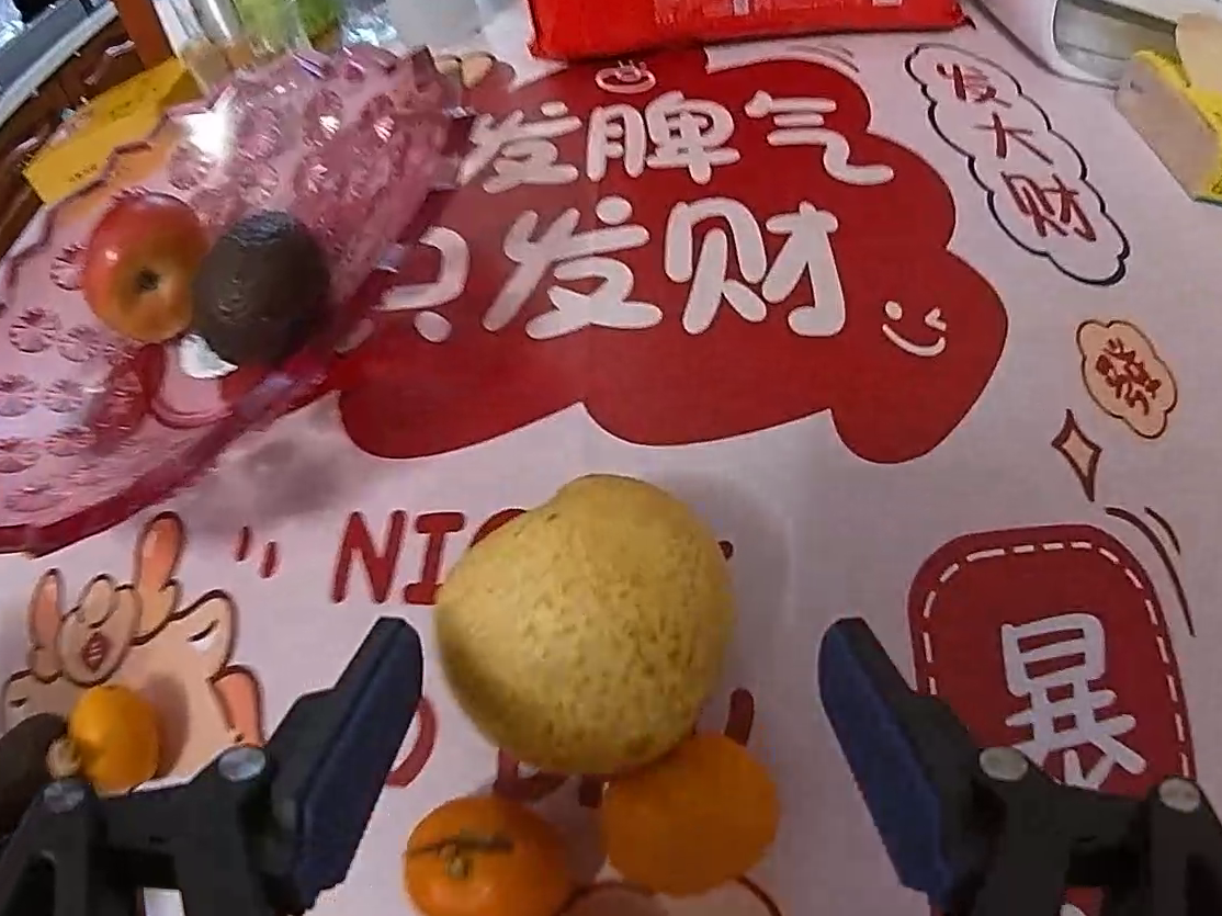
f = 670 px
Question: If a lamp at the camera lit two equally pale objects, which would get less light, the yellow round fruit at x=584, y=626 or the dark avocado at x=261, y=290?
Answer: The dark avocado.

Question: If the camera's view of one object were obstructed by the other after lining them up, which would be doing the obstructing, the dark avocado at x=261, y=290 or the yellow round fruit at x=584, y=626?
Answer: The yellow round fruit.

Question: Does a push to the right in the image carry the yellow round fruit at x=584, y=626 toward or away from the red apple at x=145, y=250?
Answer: Away from.

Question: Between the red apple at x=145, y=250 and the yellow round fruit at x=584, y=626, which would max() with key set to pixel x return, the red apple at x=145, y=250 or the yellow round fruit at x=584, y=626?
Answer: The yellow round fruit.

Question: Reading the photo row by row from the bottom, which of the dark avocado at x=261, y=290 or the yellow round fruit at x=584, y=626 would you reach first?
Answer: The yellow round fruit.

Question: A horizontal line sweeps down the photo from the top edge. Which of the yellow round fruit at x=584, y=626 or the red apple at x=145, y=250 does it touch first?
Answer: The red apple.

